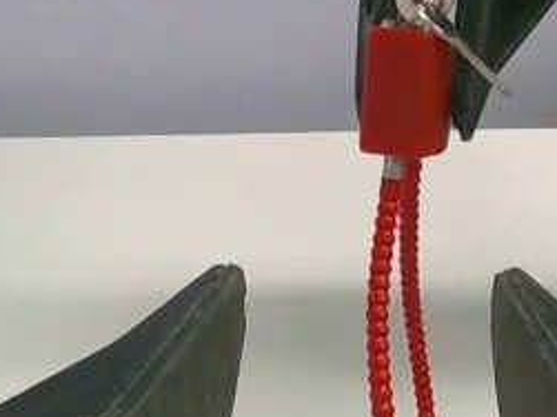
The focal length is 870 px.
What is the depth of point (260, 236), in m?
0.581
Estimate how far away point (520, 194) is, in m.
0.616
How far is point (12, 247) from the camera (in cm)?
57.8
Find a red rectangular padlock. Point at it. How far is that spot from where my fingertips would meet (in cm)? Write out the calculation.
Where the fingertips would meet: pixel (362, 283), depth: about 14.9 cm
Red rectangular padlock: pixel (407, 87), depth: about 20.5 cm
Forward = object depth - fingertip depth = 20.5 - 14.9 = 5.6 cm
Right of the fingertips: about 0.9 cm
Down from the fingertips: about -3.9 cm
Total distance = sqrt(forward^2 + right^2 + down^2) = sqrt(5.6^2 + 0.9^2 + (-3.9)^2) = 6.9 cm
